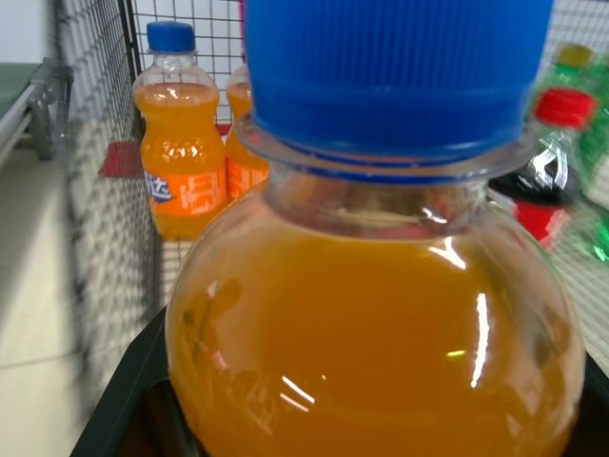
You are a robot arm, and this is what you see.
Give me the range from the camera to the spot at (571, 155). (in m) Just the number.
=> 0.221
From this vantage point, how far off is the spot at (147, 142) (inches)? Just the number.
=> 10.6
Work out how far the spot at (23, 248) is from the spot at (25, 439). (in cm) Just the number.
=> 16.4
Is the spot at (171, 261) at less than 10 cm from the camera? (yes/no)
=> No
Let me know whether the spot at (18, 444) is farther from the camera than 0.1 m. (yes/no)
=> Yes
